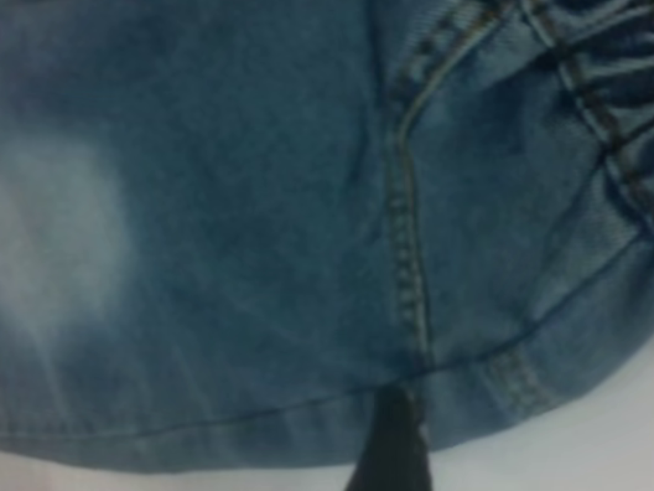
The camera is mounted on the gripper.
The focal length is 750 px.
Q: Point (62, 134) is it farther from camera than point (318, 241)?
A: yes
Q: Tell me the distance from the camera to point (204, 137). I need it in inches. Number only.
A: 10.5
Q: Give an estimate of the distance between point (444, 407) and point (204, 137). I need it in inches. Number only.
A: 4.9
Q: Find the real distance, not the image one, between point (62, 134) and point (318, 241). I need it in inches. Number only.
A: 5.7
Q: What is the depth value of point (634, 187) in inches? Number only.
A: 6.6
Q: Depth-wise, which is further back, point (444, 407) or point (77, 125)?
A: point (77, 125)
Q: Report the depth value at point (401, 101). I need it in inches. Number only.
A: 8.0
